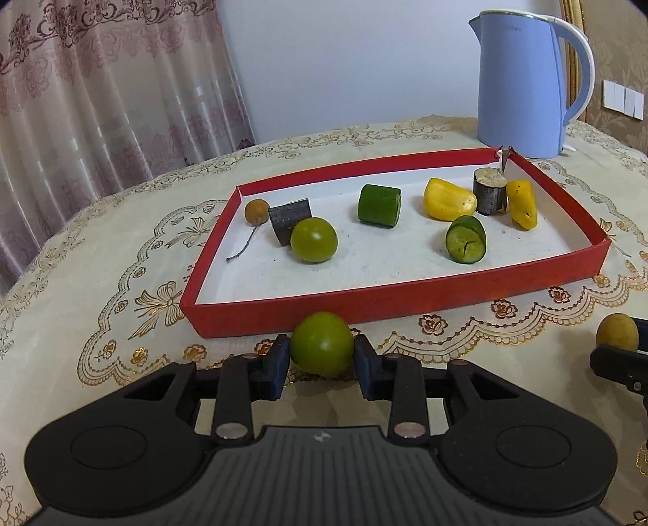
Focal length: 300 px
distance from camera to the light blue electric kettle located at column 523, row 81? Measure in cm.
approximately 29.4 centimeters
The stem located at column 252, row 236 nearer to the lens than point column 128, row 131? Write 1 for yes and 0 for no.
1
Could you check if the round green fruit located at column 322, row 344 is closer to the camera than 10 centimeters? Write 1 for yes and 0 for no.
0
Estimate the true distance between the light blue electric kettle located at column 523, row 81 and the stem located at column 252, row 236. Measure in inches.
approximately 16.5 inches
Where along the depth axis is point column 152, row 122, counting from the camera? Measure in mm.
approximately 803 millimeters
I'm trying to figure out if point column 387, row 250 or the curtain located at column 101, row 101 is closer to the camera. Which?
point column 387, row 250
